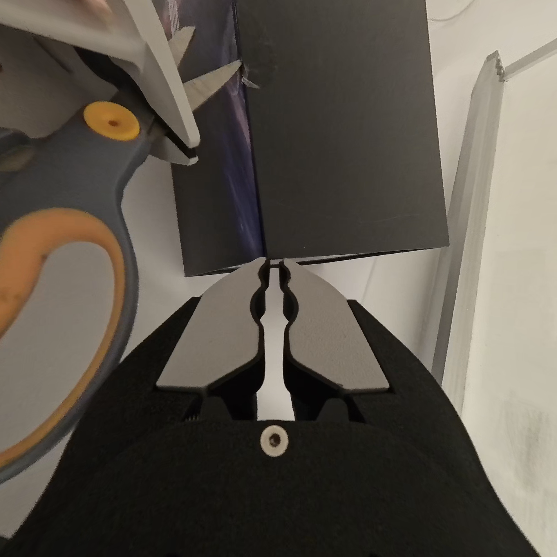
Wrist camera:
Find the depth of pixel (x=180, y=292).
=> 31.3 centimeters
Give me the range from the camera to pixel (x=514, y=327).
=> 32.4 centimeters
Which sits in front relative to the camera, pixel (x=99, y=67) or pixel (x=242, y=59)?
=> Pixel (x=99, y=67)
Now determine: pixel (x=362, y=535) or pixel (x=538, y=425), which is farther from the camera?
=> Pixel (x=538, y=425)
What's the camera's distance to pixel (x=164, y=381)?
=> 6.3 centimeters
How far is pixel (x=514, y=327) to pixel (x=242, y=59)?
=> 44.1 centimeters
